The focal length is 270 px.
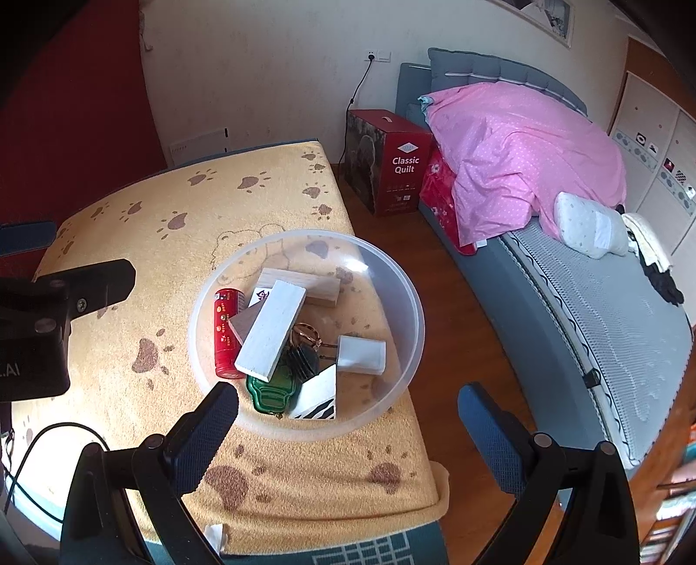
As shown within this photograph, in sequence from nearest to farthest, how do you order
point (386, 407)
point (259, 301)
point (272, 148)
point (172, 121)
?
point (386, 407) < point (259, 301) < point (272, 148) < point (172, 121)

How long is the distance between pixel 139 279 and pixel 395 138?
1.230m

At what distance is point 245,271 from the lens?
30.8 centimetres

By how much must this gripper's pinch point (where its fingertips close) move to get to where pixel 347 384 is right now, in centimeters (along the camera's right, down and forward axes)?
(-0.3, 3.6, 11.2)

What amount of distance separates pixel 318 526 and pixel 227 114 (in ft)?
6.038

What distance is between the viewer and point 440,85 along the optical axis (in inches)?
43.81

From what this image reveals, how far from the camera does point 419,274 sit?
1.237 m

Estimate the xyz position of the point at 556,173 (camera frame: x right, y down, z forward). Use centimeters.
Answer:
(85.6, -55.0, 76.3)

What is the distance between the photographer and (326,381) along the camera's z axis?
204mm

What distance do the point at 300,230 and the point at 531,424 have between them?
110.8 centimetres

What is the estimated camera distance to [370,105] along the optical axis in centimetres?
137.0

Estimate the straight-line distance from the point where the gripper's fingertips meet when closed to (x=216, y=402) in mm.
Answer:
66

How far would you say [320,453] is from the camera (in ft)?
0.673

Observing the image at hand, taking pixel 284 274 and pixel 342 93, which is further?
pixel 342 93

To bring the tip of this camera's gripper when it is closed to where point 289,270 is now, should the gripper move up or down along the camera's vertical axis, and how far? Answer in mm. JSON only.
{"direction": "up", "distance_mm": 78}

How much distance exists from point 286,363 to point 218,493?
14.1 cm

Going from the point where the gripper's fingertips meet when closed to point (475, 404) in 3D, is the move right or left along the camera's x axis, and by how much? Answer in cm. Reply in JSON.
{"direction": "right", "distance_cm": 4.7}

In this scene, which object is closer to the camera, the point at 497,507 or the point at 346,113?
the point at 497,507

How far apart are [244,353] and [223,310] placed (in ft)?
0.213

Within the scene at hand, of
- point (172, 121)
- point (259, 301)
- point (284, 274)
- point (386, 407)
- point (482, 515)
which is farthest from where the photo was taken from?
point (172, 121)

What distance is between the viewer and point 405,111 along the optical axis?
1337 mm

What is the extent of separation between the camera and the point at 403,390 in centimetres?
20.8

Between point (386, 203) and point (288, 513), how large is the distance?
1476 millimetres

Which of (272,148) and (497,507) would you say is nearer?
(272,148)

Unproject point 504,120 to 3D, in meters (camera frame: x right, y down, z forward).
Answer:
(0.641, -0.769, 0.770)

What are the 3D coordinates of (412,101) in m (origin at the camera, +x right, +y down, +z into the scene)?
(0.389, -1.273, 1.277)

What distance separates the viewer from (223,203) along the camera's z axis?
0.384 meters
